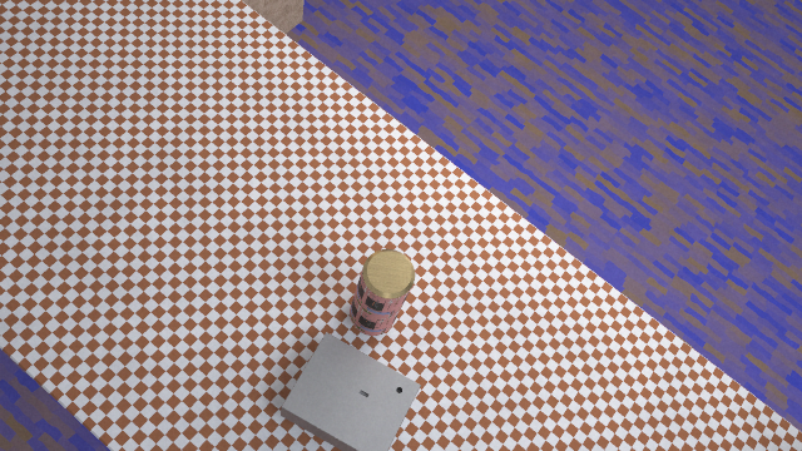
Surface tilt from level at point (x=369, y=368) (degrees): 0 deg
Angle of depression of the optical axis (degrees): 63 deg
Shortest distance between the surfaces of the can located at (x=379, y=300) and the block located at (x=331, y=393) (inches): 1.2 in
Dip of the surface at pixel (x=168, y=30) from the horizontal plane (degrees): 0 deg
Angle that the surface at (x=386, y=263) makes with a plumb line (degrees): 90 deg
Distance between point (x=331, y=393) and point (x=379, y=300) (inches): 4.5 in
